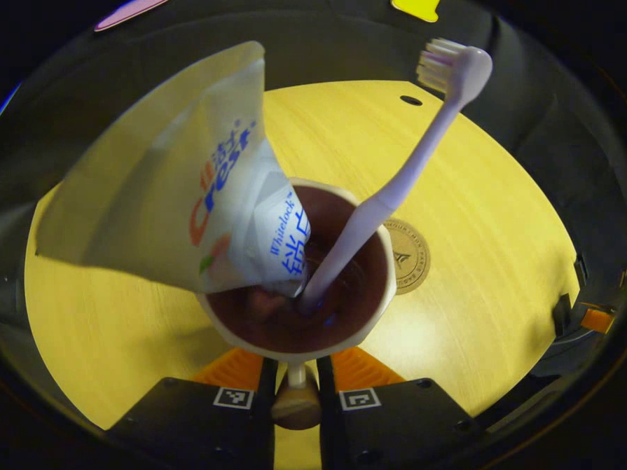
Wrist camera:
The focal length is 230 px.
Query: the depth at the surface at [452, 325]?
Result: Approximately 189 mm
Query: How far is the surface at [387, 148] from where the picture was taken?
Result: Approximately 303 mm
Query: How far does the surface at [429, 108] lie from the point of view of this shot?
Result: Approximately 387 mm
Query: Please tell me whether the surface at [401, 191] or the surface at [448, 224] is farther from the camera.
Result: The surface at [448, 224]
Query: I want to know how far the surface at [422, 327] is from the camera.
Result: Approximately 189 mm
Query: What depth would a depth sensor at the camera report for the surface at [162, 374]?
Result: Approximately 147 mm
